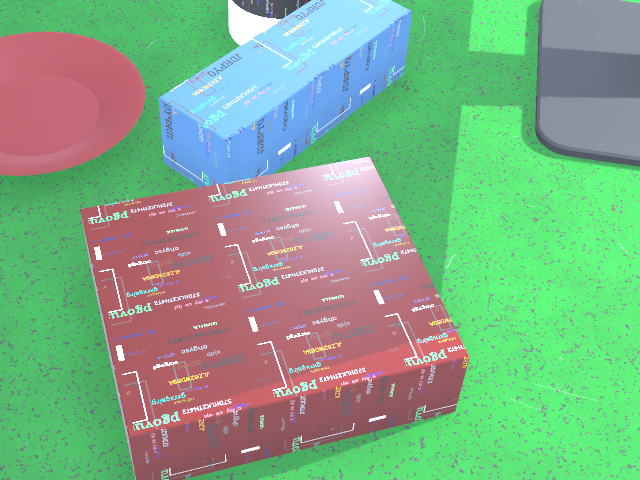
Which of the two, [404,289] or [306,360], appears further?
[404,289]

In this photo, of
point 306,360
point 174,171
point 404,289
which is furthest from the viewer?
point 174,171

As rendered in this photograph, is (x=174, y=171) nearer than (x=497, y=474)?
No

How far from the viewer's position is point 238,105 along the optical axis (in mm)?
728

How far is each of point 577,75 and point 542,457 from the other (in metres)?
0.37

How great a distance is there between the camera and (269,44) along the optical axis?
2.552 ft

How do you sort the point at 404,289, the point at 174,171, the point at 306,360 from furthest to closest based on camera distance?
1. the point at 174,171
2. the point at 404,289
3. the point at 306,360

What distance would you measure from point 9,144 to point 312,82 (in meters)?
0.24

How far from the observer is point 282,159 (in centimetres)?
77.6

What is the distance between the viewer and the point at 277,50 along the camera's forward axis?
77.3 centimetres

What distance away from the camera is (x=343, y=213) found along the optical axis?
668 millimetres

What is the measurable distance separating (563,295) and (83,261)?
337 mm

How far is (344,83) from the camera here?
2.594 ft

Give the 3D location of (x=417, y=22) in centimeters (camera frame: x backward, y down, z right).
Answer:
(-91.8, -19.8, 8.9)

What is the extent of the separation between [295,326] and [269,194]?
0.367ft

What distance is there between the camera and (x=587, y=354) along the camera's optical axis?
0.68m

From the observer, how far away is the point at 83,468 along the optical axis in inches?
23.63

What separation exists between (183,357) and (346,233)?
140 millimetres

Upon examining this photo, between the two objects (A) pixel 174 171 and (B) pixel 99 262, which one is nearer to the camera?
(B) pixel 99 262

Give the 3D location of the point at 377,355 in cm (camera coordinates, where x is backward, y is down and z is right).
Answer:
(-59.2, 6.8, 3.4)

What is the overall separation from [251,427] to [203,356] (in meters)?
0.05

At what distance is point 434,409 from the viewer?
62.8cm

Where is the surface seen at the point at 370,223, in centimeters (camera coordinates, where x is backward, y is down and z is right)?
(-66.3, -1.1, 3.3)
